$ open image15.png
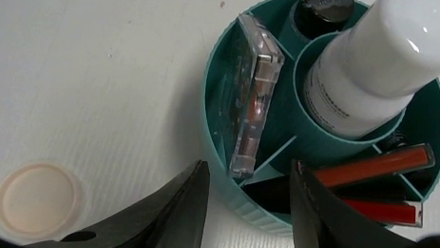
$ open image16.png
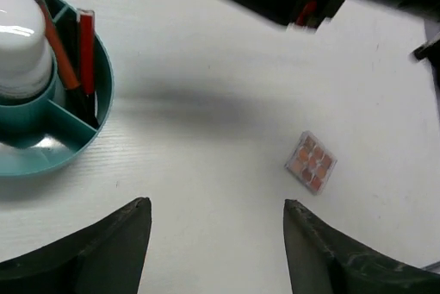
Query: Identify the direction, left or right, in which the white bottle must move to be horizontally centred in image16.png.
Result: Right
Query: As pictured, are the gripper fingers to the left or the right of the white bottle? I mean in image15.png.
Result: Left
